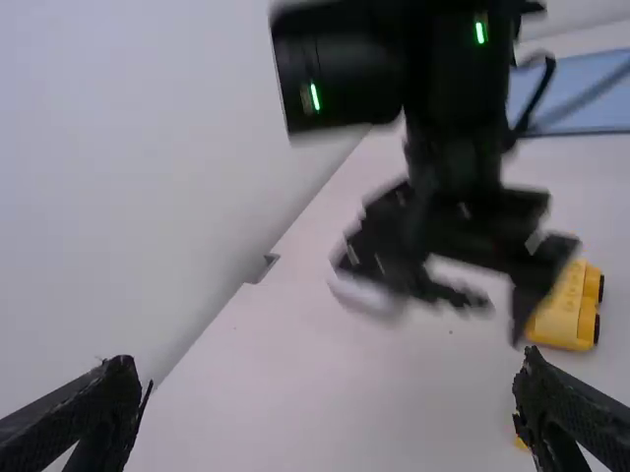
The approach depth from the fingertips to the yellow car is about 19.4 centimetres.
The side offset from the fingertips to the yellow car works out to 20.8 centimetres right.
